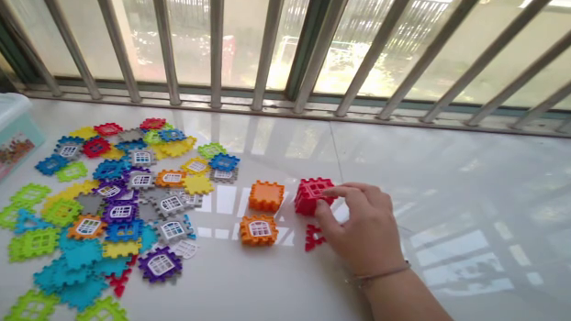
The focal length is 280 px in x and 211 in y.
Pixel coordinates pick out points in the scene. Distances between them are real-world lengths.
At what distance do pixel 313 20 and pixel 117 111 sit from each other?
50.5 cm

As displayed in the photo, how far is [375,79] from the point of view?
498.9 centimetres

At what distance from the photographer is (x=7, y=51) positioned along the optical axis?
55.0 cm

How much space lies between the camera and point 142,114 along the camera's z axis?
25.67 inches

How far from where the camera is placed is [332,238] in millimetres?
393

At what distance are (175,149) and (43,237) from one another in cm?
29.8

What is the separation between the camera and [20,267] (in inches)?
12.63

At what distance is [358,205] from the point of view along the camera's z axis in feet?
1.284

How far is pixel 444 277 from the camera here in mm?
1508

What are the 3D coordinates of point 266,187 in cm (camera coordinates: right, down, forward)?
(-3.3, 5.9, 47.0)

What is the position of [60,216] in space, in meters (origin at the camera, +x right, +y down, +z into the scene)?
(-0.354, 0.117, 0.382)

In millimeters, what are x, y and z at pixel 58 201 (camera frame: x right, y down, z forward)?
(-367, 88, 394)

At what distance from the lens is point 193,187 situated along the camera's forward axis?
47.7 centimetres

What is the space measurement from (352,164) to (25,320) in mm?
823

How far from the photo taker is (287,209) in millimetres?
498

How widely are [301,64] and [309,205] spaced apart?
1.344 ft

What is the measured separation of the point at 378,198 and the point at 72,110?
2.385 ft
